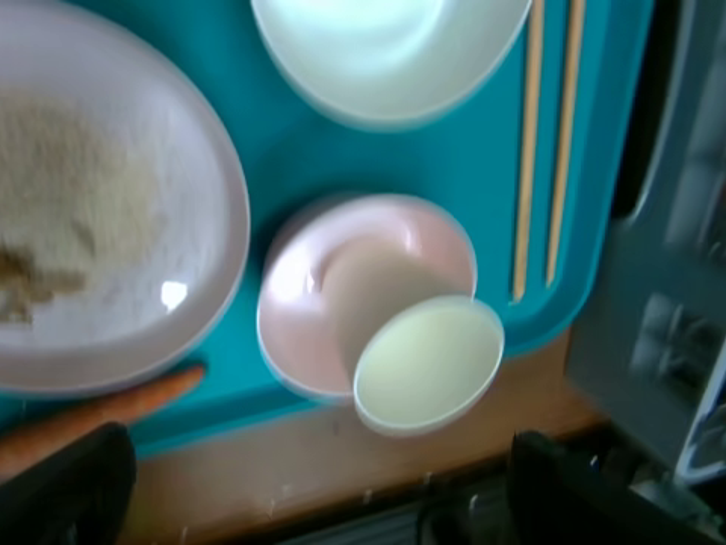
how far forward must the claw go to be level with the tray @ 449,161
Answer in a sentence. Only counting the approach direction, the tray @ 449,161 is forward of the fingertip plane by 20.7 cm.
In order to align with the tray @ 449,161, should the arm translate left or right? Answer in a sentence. In this image, the tray @ 449,161 sits on the gripper's right.
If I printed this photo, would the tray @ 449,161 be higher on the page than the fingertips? Yes.
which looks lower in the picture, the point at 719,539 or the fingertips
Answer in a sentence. The point at 719,539 is lower in the picture.
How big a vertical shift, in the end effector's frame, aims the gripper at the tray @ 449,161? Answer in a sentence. In end-effector coordinates, the vertical delta from the gripper's pointing axis to the tray @ 449,161 is 0.7 cm up.
